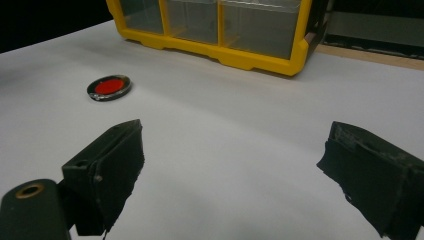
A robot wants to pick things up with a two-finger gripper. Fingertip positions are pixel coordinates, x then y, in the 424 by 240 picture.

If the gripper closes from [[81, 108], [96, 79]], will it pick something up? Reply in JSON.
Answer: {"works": false, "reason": "slips"}

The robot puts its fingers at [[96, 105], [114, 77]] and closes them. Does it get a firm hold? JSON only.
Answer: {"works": true}

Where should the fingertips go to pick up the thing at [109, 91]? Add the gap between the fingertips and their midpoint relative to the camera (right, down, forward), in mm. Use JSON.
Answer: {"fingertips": [[80, 98], [138, 81]], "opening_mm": 83, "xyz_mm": [-148, -44, 318]}

